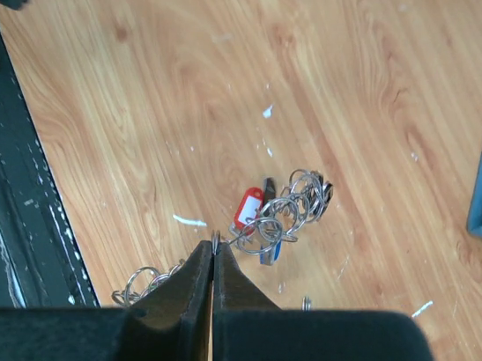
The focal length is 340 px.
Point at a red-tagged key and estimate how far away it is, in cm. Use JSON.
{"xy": [252, 202], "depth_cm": 32.5}
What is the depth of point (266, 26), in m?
0.362
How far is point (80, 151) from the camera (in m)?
0.342
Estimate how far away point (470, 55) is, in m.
0.368
